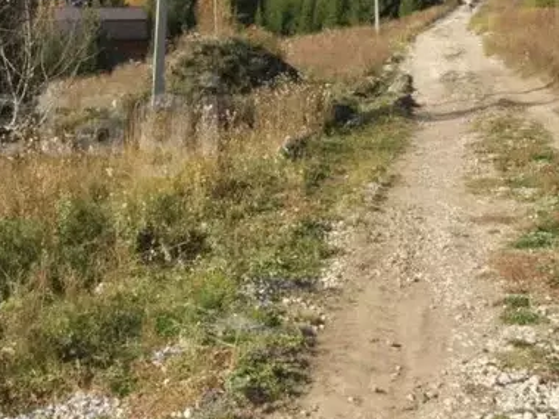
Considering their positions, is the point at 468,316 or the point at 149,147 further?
the point at 149,147

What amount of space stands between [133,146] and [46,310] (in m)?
5.49

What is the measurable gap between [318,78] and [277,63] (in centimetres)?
220

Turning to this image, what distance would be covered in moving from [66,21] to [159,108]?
259cm

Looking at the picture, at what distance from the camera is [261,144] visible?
11.4 m

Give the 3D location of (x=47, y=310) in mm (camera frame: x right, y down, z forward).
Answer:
(-1602, 717, 5468)

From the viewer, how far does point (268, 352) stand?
4940 millimetres

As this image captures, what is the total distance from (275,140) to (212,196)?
10.2ft

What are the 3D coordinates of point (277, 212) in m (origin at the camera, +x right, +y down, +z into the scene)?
(-0.05, 0.02, 8.48)

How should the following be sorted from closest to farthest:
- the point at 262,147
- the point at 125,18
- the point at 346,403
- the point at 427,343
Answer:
the point at 346,403
the point at 427,343
the point at 262,147
the point at 125,18

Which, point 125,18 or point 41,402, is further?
point 125,18

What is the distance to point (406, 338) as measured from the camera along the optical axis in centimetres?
535

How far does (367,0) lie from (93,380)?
6193cm

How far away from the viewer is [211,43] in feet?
62.1

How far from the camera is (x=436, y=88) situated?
69.2ft

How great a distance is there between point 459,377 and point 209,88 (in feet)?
39.9

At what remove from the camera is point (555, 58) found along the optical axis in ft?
65.5

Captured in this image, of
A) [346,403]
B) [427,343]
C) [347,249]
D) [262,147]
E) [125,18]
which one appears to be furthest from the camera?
[125,18]

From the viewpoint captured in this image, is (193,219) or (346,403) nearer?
(346,403)

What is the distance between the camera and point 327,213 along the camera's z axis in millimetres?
8477

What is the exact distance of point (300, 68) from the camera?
24943 mm

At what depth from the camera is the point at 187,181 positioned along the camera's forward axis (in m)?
8.64

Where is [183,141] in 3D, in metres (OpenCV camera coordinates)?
(-1.27, -0.89, 10.55)
